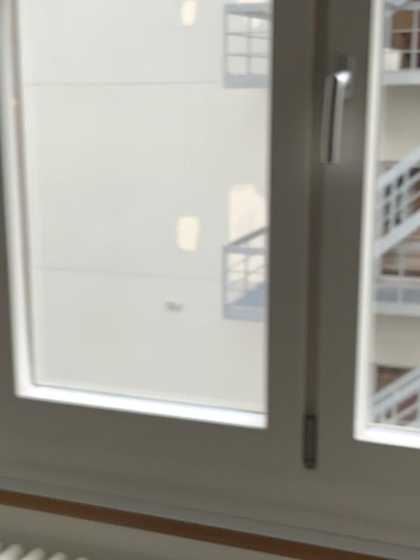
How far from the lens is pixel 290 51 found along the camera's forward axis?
1395 mm

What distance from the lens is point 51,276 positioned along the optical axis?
3653 millimetres

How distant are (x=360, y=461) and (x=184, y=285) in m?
2.20

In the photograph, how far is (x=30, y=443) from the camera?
5.71 ft

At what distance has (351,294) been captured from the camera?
1.45 meters

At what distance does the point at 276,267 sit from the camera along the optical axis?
4.96 ft

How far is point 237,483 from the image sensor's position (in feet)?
5.24

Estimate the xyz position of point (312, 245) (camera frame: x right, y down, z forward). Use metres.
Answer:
(0.16, -0.05, 1.46)

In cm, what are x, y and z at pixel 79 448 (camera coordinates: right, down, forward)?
(-24, 31, 170)

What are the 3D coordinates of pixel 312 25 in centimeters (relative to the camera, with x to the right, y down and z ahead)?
(15, -36, 138)

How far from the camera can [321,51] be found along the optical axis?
138 centimetres

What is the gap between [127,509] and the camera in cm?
167

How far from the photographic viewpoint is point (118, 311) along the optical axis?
369cm
